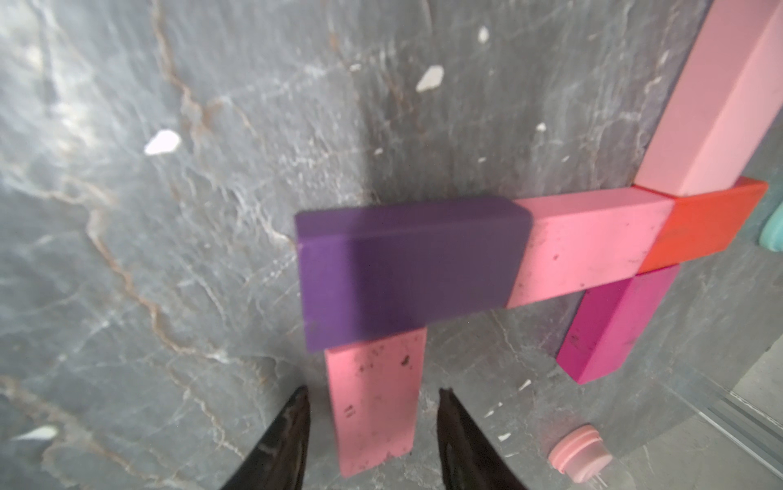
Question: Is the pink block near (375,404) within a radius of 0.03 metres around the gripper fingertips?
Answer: Yes.

